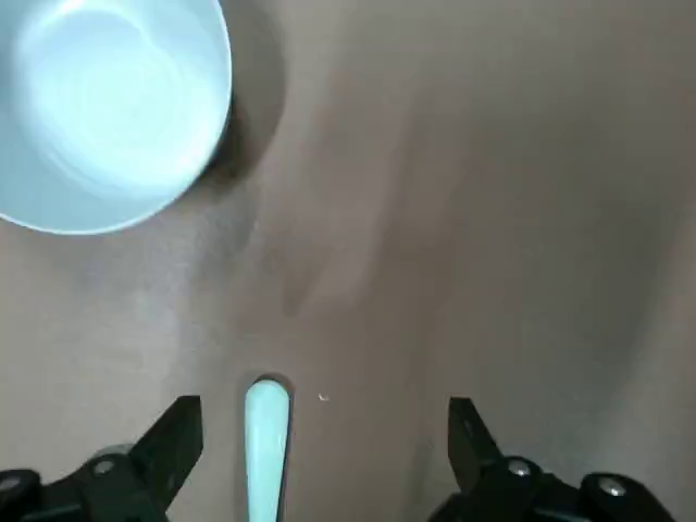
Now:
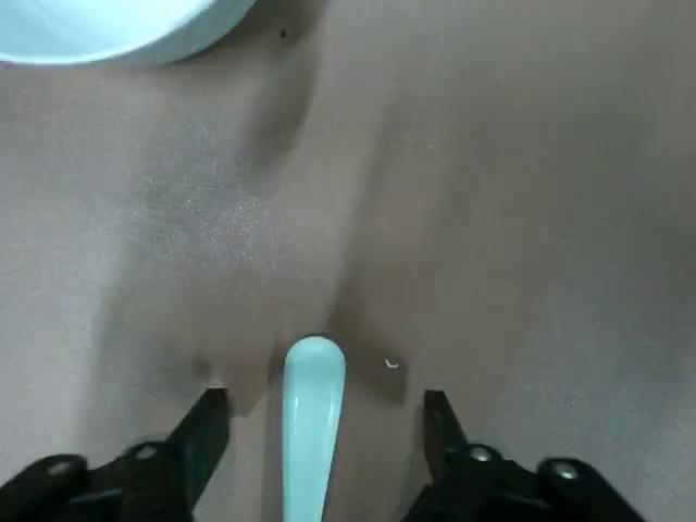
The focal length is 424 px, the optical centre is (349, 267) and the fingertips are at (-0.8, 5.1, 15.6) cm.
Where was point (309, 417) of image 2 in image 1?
[264, 437]
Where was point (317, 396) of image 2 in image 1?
[268, 425]
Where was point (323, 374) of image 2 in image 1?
[273, 409]
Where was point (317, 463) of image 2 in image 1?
[271, 480]
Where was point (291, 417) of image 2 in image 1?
[251, 441]
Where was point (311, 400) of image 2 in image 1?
[265, 428]
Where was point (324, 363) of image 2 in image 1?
[274, 401]
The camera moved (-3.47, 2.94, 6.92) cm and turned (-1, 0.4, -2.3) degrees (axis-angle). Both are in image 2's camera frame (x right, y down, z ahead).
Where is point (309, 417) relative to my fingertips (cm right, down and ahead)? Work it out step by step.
Match in image 1: (264, 437)
Lens distortion: small
Corrected for the turn = (264, 437) rotated by (1, -0.4, 2.3) degrees = (255, 425)
Disparity in x = 255 − 309 = -54 px
Pixels from centre = 255 − 349 = -94 px
Depth = (focal length × move right − pixels from centre × move ahead) ÷ disparity = (424 × (-3.47) − (-94) × 6.92) ÷ (-54) = (-1471.28 − (-650.48)) ÷ (-54) = -820.8 ÷ (-54) = 15.2 cm
Right of the camera = (x − centre x) × depth ÷ focal length = (309 − 349) × 15.2 ÷ 424 = -1.4 cm
Down from the camera = (y − centre y) × depth ÷ focal length = (417 − 267) × 15.2 ÷ 424 = 5.4 cm
Offset = (right, down, depth) − fingertips = (-1.4, 5.4, 15.2) − (-0.8, 5.1, 15.6) = (-0.6, 0.3, -0.4) cm
Between the fingers? yes
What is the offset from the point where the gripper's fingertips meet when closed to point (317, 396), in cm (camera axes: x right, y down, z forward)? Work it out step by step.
Match in image 1: (268, 425)
Lens distortion: small
Corrected for the turn = (268, 425) rotated by (1, -0.4, 2.3) degrees = (259, 413)
Disparity in x = 259 − 317 = -58 px
Pixels from centre = 259 − 349 = -90 px
Depth = (focal length × move right − pixels from centre × move ahead) ÷ disparity = (424 × (-3.47) − (-90) × 6.92) ÷ (-58) = (-1471.28 − (-622.8)) ÷ (-58) = -848.48 ÷ (-58) = 14.6 cm
Right of the camera = (x − centre x) × depth ÷ focal length = (317 − 349) × 14.6 ÷ 424 = -1.1 cm
Down from the camera = (y − centre y) × depth ÷ focal length = (396 − 267) × 14.6 ÷ 424 = 4.4 cm
Offset = (right, down, depth) − fingertips = (-1.1, 4.4, 14.6) − (-0.8, 5.1, 15.6) = (-0.3, -0.7, -1.0) cm
Between the fingers? yes
